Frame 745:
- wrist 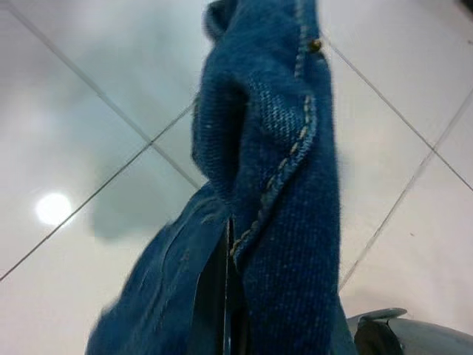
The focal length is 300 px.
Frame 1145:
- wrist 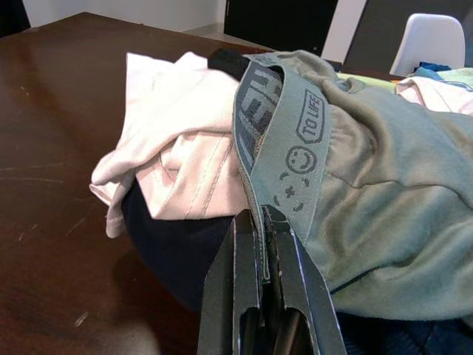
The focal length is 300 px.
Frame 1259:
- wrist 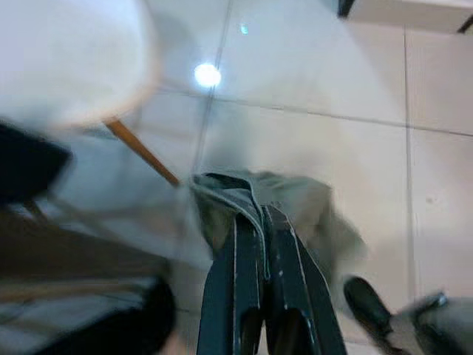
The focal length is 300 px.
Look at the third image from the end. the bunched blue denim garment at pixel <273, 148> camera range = 0.071 metres
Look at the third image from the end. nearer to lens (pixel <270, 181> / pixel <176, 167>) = Pixel <270, 181>
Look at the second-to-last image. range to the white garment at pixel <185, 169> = 0.135 metres
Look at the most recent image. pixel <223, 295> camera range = 0.069 metres
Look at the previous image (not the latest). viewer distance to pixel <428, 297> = 0.121 metres
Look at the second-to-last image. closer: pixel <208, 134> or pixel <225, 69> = Pixel <208, 134>
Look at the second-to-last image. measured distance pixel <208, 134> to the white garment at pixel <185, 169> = 0.021 metres
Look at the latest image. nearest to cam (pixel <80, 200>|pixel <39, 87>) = Pixel <39, 87>
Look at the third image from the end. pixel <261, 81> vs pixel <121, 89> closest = Pixel <261, 81>
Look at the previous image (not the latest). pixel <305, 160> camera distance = 0.144 metres
